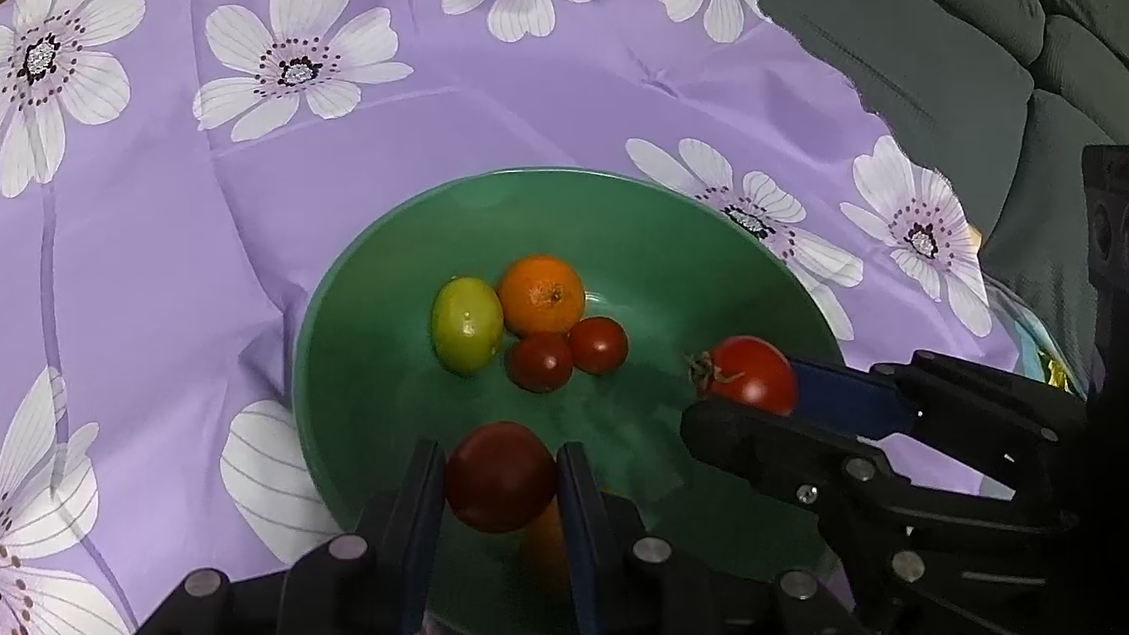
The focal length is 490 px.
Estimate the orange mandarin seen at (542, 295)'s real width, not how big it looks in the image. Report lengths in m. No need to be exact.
Approximately 0.04 m

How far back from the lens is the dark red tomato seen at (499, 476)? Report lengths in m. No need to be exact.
Approximately 0.11 m

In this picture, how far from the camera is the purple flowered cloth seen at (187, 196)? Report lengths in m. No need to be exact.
Approximately 0.30 m

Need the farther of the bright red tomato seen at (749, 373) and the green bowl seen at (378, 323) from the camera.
The green bowl

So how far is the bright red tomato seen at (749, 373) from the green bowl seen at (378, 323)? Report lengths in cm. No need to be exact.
Approximately 15 cm

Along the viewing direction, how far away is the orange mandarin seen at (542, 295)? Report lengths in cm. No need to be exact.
Approximately 23 cm

